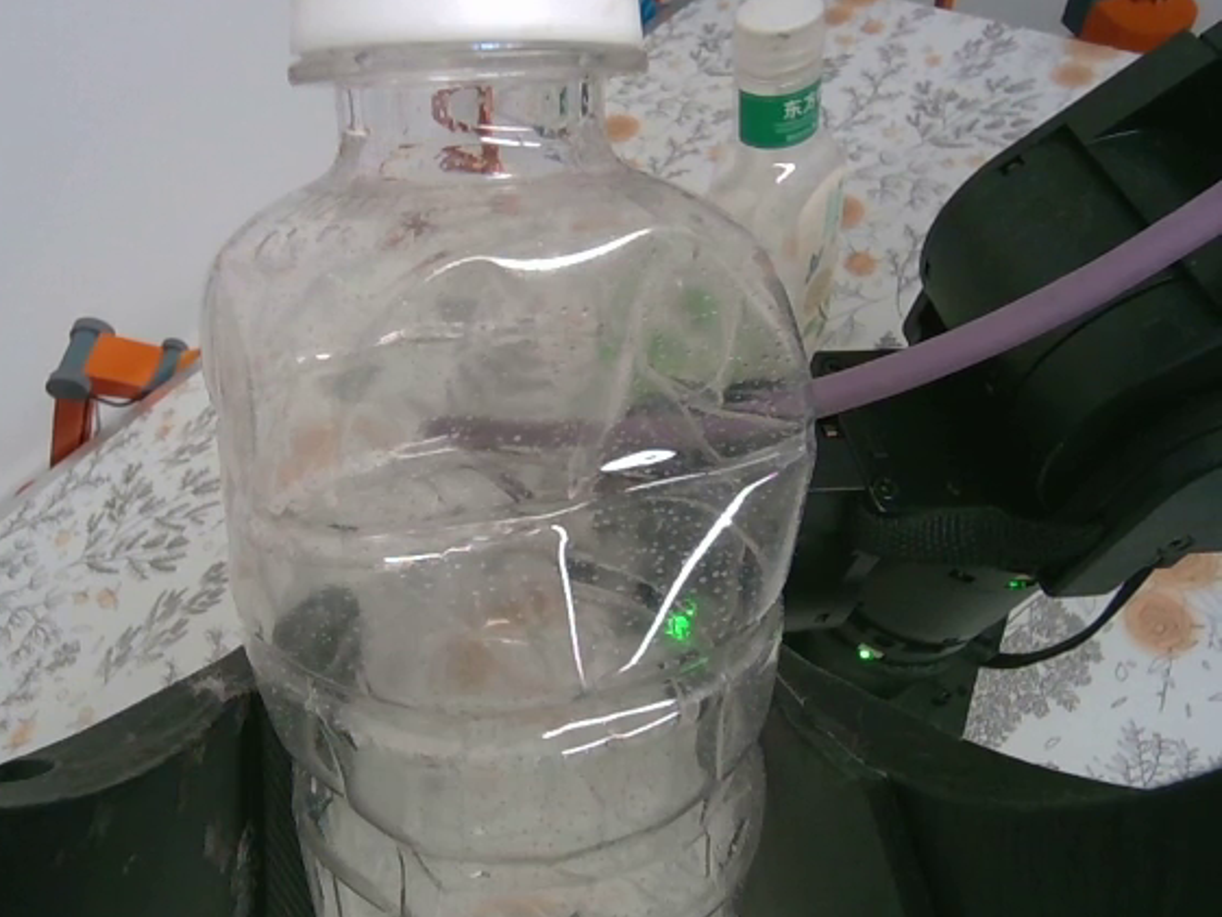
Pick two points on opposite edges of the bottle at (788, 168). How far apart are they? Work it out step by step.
Physical size ≈ 6.1 cm
Opposite edges: (722, 162), (844, 174)
Apparent size = √((844 - 722)² + (174 - 162)²) = 123 px
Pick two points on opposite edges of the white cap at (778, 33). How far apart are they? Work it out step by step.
Physical size ≈ 3.8 cm
Opposite edges: (735, 33), (824, 33)
Apparent size = 824 - 735 = 89 px
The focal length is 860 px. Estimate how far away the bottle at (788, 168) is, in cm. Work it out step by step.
Depth = focal length × physical size / apparent size = 860 × 6.1 / 123 = 42.7 cm
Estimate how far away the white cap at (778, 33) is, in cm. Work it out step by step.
Depth = focal length × physical size / apparent size = 860 × 3.8 / 89 = 36.7 cm
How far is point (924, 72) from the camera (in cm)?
65.5
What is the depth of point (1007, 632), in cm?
40.6
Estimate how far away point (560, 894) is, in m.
0.076
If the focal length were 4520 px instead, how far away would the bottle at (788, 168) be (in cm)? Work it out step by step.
Depth = focal length × physical size / apparent size = 4520 × 6.1 / 123 = 224.2 cm
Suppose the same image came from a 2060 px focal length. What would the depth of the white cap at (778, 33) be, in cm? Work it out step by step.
Depth = focal length × physical size / apparent size = 2060 × 3.8 / 89 = 88.0 cm
